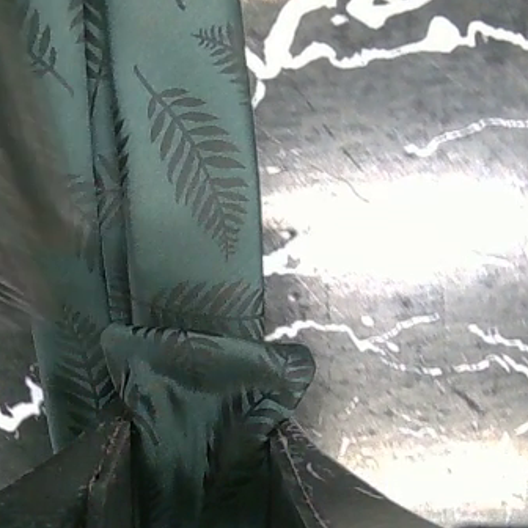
(1) Say how far the tool tip is from the fern-patterned green cloth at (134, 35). (Unit: inches) Round it.
Solution: 4 inches
